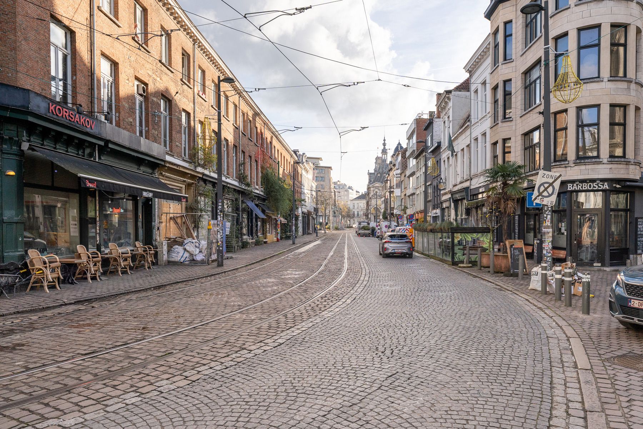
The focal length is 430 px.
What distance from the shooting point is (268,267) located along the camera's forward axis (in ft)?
61.8

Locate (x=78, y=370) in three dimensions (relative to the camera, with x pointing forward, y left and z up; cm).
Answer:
(516, 291, -187)

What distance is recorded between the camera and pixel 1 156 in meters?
10.6

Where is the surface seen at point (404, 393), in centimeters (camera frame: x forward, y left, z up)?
(441, -85, -183)

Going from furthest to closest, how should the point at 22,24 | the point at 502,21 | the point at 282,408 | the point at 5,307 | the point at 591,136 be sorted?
the point at 502,21
the point at 591,136
the point at 22,24
the point at 5,307
the point at 282,408

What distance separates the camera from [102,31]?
14.9m

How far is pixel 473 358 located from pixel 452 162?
104 ft

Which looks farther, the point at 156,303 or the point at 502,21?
the point at 502,21

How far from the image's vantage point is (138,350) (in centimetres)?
599

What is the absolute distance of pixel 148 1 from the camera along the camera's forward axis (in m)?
18.1

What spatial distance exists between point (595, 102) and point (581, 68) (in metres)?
1.56

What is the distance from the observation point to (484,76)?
27.3 m

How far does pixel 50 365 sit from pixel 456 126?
35.0m

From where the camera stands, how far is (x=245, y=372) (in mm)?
5102

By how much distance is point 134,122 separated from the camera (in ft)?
56.6

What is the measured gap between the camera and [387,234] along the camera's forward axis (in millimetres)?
24906

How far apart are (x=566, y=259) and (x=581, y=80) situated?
755 centimetres

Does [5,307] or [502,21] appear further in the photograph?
[502,21]

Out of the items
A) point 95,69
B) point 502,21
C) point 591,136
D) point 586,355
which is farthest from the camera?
point 502,21

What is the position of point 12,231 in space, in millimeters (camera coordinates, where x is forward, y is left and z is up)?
(10930, 7824, -421)

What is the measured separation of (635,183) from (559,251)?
4.04 metres

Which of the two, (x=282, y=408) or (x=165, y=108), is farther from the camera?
(x=165, y=108)

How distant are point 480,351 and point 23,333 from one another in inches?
279
